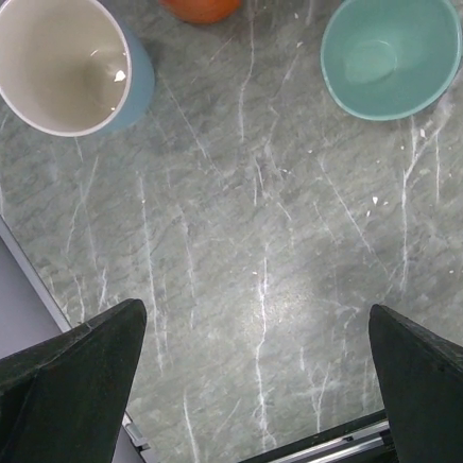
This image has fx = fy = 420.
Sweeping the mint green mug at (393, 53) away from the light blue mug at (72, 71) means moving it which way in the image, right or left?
right
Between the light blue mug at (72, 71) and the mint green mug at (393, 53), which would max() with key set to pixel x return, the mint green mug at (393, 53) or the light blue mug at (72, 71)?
the mint green mug
